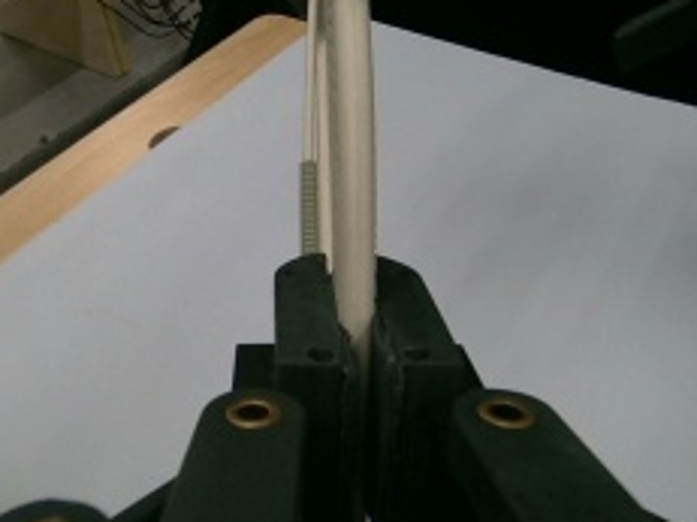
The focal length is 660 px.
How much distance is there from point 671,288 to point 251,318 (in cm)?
27.6

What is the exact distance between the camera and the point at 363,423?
0.087 m

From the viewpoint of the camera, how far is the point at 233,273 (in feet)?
1.536

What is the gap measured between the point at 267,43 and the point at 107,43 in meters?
1.188

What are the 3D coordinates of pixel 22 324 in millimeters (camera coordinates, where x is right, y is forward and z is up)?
(-229, 437, -44)

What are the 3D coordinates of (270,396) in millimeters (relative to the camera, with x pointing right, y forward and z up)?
(-9, 73, -15)

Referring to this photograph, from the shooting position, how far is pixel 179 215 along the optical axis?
50.9cm

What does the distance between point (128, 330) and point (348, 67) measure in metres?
0.390

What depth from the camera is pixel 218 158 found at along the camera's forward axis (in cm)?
55.7

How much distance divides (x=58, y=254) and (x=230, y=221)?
135 mm

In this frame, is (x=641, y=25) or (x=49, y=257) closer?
(x=641, y=25)

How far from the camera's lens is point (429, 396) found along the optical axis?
78 millimetres

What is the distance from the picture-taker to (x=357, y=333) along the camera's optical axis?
0.089 metres

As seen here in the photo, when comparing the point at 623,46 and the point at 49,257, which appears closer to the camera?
the point at 623,46

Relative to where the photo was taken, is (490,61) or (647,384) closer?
(647,384)

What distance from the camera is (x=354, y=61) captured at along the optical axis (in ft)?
0.266

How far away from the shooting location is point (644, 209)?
1.650ft
